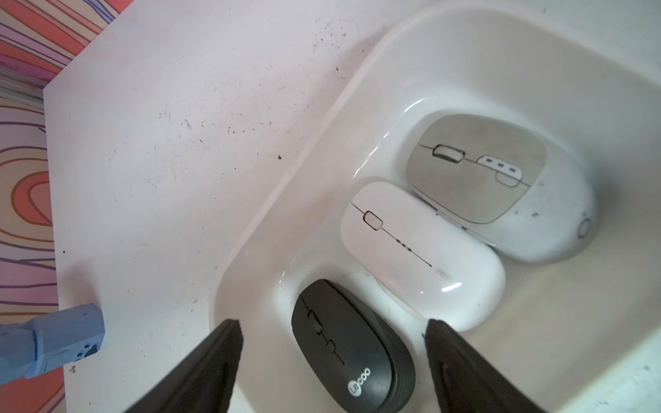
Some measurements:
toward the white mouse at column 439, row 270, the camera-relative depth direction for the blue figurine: closer
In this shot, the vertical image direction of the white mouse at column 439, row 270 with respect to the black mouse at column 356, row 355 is up.
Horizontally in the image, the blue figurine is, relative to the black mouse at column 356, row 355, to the left.
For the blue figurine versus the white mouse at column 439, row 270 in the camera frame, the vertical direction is down.
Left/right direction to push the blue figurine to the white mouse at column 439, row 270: right.
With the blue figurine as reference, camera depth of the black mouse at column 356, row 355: closer.
